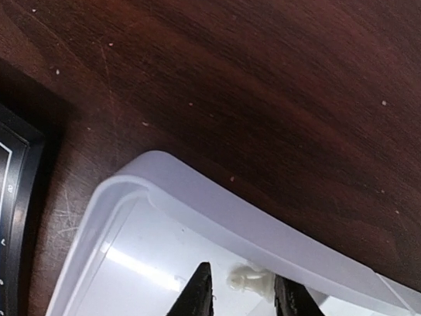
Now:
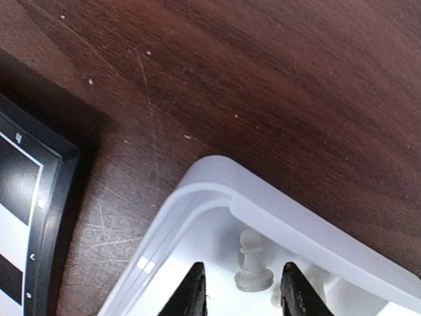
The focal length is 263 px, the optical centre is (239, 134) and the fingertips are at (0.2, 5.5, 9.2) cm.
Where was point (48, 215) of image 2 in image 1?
[17, 200]
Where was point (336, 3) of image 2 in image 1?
out of view
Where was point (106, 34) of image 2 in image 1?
[72, 27]
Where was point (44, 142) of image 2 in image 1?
[13, 129]
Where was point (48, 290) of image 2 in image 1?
[18, 276]
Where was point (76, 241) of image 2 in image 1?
[44, 226]
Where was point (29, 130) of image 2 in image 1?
out of view
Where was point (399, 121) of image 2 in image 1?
[355, 111]
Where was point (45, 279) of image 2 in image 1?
[15, 265]
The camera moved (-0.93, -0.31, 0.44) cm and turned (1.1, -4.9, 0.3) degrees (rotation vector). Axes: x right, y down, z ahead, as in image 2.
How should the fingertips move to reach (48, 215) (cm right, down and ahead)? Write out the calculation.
In image 1: (17, 200)
Lens distortion: large, but it mostly cancels out here
With the camera's turn undone = (17, 200) rotated by (-1.1, 4.9, -0.3) degrees = (52, 202)
Shift in y = 202 − 215 = -13 px
Pixels from centre = 202 − 134 = 68 px
Depth = (focal length × move down − pixels from centre × move ahead) ÷ shift = (263 × (-0.31) − 68 × 0.44) ÷ (-13) = (-81.53 − 29.92) ÷ (-13) = -111.45 ÷ (-13) = 8.6 cm
Right of the camera ≈ -8.0 cm
Down from the camera ≈ 3.3 cm
Offset = (right, down, depth) − fingertips = (-8.0, 3.3, 8.6) − (0.2, 5.5, 9.2) = (-8.2, -2.2, -0.6) cm
Between the fingers? no
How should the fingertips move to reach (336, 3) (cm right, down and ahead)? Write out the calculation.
In image 1: out of view, so can't triangulate
Depth by eye ≈ 9.6 cm
Right of the camera ≈ 4.0 cm
Down from the camera ≈ -5.5 cm
Offset = (right, down, depth) − fingertips = (4.0, -5.5, 9.6) − (0.2, 5.5, 9.2) = (3.8, -11.0, 0.4) cm
Between the fingers? no
